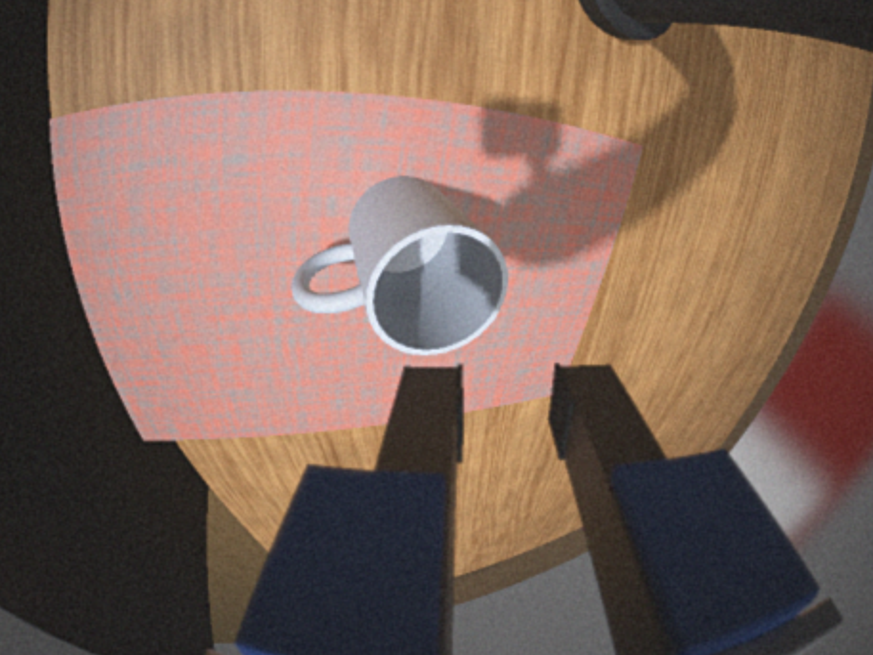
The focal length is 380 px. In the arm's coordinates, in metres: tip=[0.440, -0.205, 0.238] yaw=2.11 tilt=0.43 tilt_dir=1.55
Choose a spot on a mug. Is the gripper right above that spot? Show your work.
Mug: pixel (423, 277)
Where the gripper would land: (391, 203)
Gap right in the picture ≈ 0.014 m
Gap up in the picture ≈ -0.048 m
Picture right, in the arm's axes = (cos(yaw), sin(yaw)) = (cos(2.11), sin(2.11)) = (-0.513, 0.858)
Picture up, in the arm's axes = (-sin(yaw), cos(yaw)) = (-0.858, -0.513)
Move = gap right · picture right + gap up · picture up = 0.014 · (-0.513, 0.858) + (-0.048) · (-0.858, -0.513) = (0.034, 0.037) m
Target = tip + move = (0.440, -0.205) + (0.034, 0.037) = (0.474, -0.168) m
Length of the move = √(0.034² + 0.037²) = 0.050 m
Lined up (within 0.02 m)? 0.050 ≥ 0.02, so no
